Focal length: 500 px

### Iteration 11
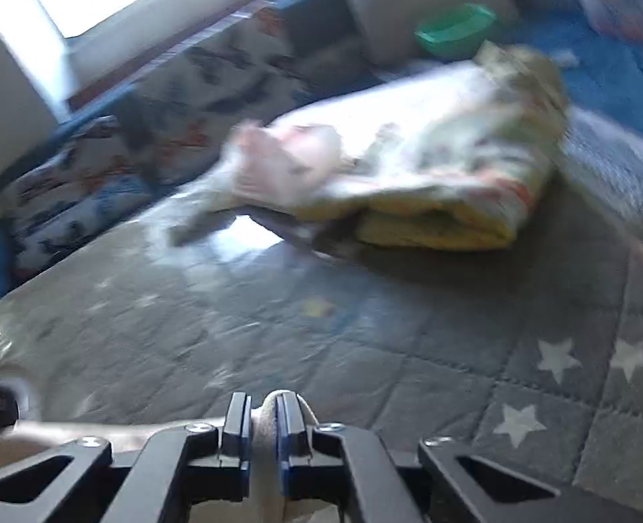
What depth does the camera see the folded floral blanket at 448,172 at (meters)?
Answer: 0.309

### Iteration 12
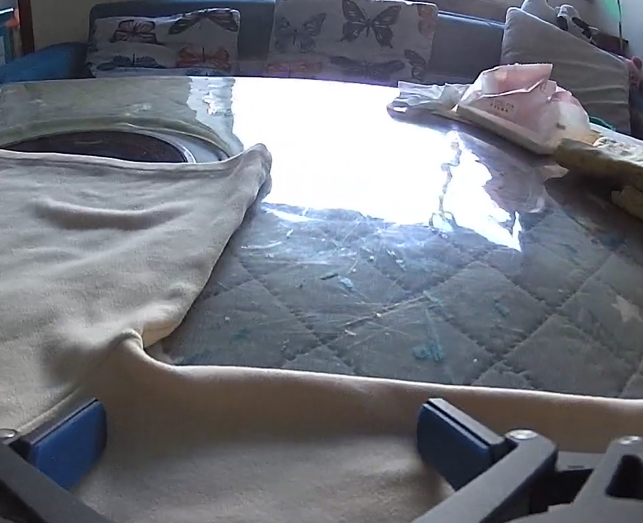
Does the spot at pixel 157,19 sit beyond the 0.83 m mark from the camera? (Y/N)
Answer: Y.
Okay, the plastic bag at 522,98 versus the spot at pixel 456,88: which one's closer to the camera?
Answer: plastic bag at 522,98
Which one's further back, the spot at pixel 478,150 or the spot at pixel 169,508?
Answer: spot at pixel 478,150
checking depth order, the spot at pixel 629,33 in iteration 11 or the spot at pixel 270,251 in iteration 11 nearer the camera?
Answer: spot at pixel 270,251 in iteration 11
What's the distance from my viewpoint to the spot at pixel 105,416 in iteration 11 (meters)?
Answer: 0.322
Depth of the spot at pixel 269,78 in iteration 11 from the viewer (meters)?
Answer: 1.726
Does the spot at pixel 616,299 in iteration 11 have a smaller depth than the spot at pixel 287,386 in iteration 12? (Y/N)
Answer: N.
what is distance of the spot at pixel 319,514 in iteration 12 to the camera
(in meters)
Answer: 0.127
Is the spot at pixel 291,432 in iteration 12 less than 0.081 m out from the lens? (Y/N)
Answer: N.
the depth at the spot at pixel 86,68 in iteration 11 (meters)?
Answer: 2.278
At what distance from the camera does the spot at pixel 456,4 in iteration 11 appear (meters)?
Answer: 1.595
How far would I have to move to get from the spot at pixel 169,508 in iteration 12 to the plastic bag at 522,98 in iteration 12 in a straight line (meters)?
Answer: 0.456
